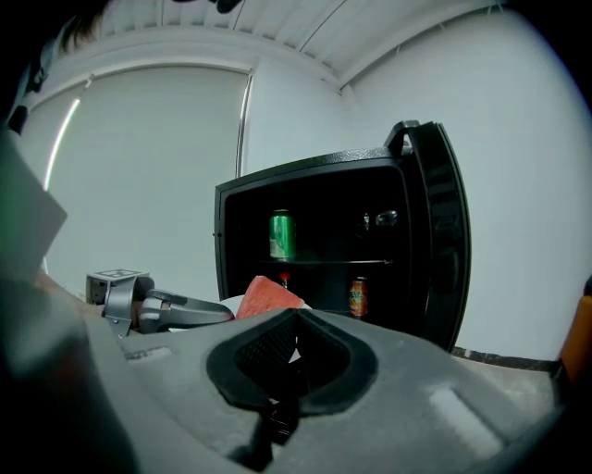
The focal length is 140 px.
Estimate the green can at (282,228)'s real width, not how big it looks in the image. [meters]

0.056 m

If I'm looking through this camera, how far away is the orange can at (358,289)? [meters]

0.377 m

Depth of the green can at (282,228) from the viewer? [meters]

0.304 m

